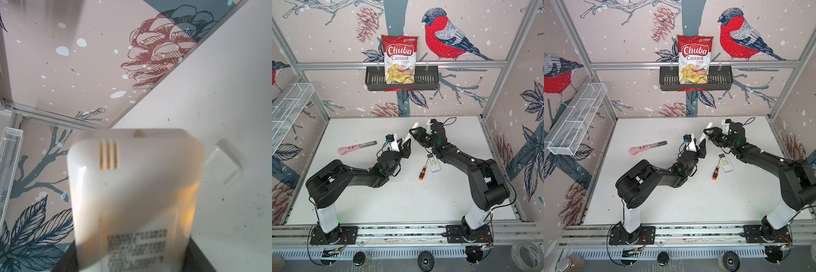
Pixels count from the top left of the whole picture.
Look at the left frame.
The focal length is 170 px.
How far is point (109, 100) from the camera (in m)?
0.610
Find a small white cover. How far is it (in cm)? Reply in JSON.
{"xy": [222, 165], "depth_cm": 25.0}
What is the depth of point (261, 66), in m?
0.227
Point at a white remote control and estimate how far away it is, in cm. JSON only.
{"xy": [136, 182], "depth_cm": 6.2}
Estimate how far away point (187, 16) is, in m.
0.332
